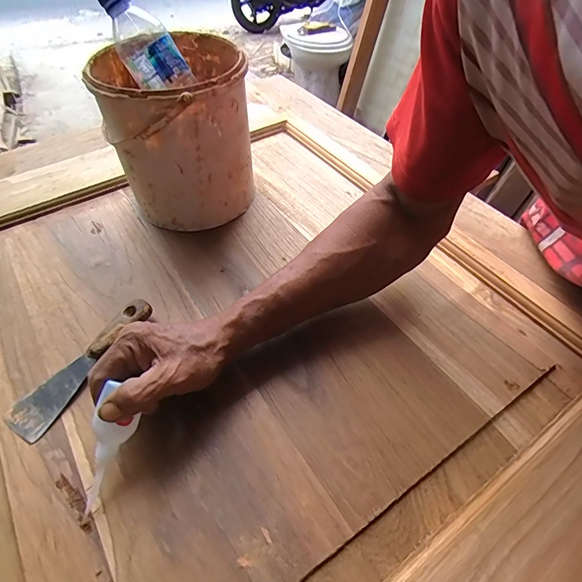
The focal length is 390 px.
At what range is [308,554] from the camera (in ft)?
0.98

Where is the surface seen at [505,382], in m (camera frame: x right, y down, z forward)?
(0.217, 0.093, 0.391)

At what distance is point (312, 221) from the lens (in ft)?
1.80

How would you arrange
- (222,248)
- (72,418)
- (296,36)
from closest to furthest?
(72,418), (222,248), (296,36)

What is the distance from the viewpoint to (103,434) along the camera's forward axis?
311 mm

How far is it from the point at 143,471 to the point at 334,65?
2.51 metres

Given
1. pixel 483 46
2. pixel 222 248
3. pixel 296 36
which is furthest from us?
pixel 296 36

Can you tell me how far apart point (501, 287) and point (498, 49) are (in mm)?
305

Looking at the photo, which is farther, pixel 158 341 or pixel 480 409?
pixel 480 409

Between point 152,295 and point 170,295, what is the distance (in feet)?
0.07

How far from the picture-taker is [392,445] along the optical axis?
0.35 meters

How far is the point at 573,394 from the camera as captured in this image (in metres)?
0.39

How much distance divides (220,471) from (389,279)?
0.820 feet

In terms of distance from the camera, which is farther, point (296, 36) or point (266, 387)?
point (296, 36)

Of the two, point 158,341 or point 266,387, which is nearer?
point 158,341

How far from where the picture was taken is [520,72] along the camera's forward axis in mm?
222

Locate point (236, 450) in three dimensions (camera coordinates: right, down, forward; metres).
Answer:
(-0.050, 0.144, 0.349)

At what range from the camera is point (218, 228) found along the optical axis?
535mm

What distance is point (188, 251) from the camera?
510 mm

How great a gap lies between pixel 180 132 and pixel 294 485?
372 mm

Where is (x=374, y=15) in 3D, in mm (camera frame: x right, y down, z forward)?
(441, -1452, 2044)

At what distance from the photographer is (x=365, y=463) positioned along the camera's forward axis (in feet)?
1.12

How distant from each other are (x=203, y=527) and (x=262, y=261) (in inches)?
11.72
